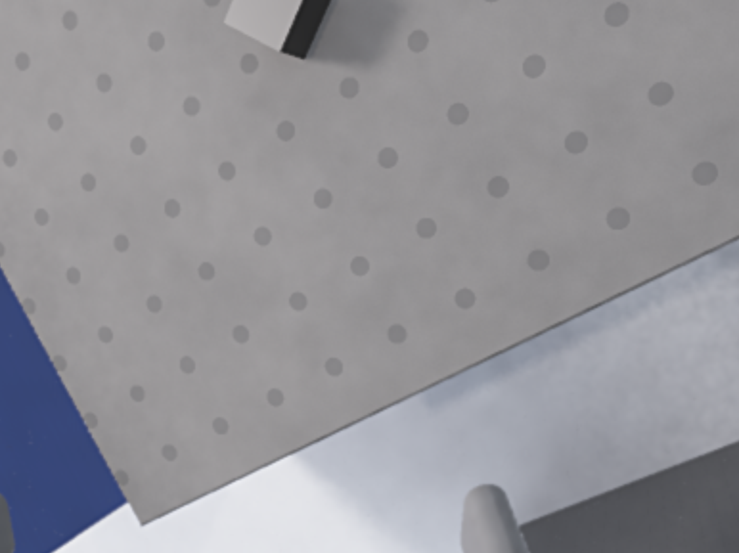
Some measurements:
**ok so the surface at (582, 345) and the cube at (276, 8), which one is further away from the camera in this shot**
the surface at (582, 345)

**Say the depth of the surface at (600, 427). I need it in centimeters.**
108.9 centimetres

**how far is the surface at (142, 20) from the cube at (276, 8) in real life
I need it in centimeters.**
9.9 centimetres

**Please compute the straight-line distance between the surface at (644, 251) and the surface at (56, 354). I need it in centimeters.**
34.0 centimetres

**Please report the distance between the lens and the surface at (640, 169). I need it in centimeters.**
38.8 centimetres

**Taking the surface at (142, 20) as the reference, how far behind it is the surface at (638, 330) in depth? I need it in centimeters.**
61.1 centimetres

**Which is nearer to the camera, would you say: the surface at (56, 354) or the surface at (644, 251)?**
the surface at (644, 251)

**What's the spatial distance between the surface at (640, 169) and the surface at (582, 345)? I need it in centimeters.**
72.4 centimetres

